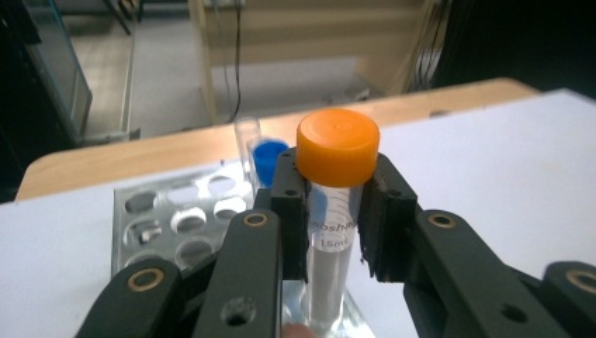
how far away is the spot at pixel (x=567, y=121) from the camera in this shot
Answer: Somewhere near 0.440 meters.
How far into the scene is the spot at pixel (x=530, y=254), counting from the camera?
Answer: The spot at pixel (x=530, y=254) sits about 0.256 meters away.
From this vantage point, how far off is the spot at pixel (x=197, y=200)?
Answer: Maybe 0.183 meters.
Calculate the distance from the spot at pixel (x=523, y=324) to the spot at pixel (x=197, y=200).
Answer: roughly 0.166 meters
